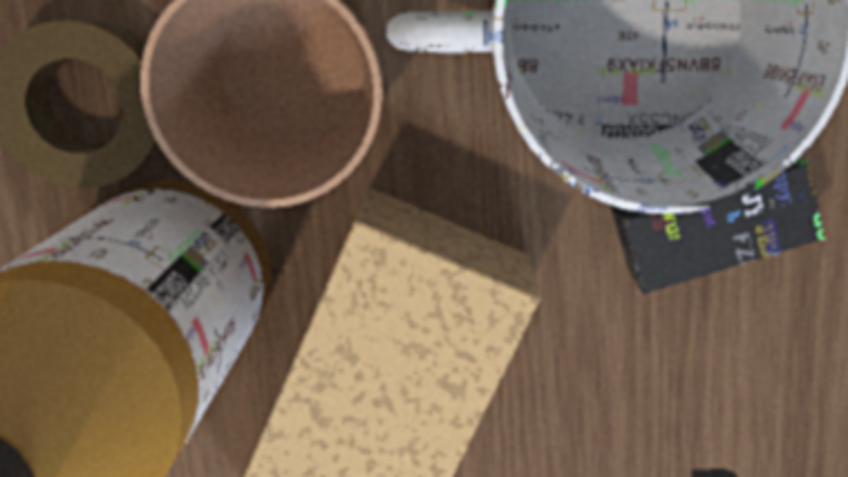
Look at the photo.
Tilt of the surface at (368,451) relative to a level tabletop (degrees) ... 0
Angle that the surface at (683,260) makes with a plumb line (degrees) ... 90
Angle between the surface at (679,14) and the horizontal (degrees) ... 0
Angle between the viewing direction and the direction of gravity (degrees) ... 16
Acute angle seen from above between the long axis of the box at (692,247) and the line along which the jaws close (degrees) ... 16
